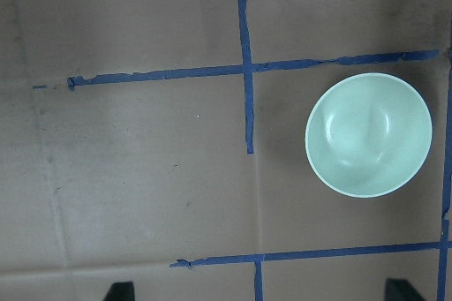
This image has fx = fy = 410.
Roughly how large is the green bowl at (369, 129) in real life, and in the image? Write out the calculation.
True span ~ 13.2 cm
Edges: (305, 135), (431, 135)
Apparent span = 431 - 305 = 126 px
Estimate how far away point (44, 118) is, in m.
0.48
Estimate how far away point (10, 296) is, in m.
0.53
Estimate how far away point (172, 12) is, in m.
0.46
